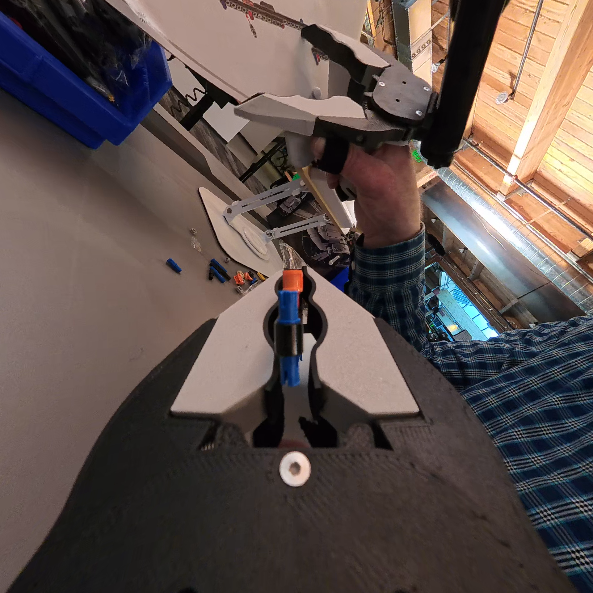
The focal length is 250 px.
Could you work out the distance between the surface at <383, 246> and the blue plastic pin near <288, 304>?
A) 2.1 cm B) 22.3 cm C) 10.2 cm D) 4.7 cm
B)

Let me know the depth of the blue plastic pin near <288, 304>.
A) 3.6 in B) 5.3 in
A)

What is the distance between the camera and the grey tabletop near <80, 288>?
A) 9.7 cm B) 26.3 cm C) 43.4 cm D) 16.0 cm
D)

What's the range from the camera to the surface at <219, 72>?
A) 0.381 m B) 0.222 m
B)

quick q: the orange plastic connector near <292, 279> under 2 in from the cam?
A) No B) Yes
A)

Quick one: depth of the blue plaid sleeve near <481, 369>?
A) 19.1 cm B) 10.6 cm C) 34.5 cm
C)

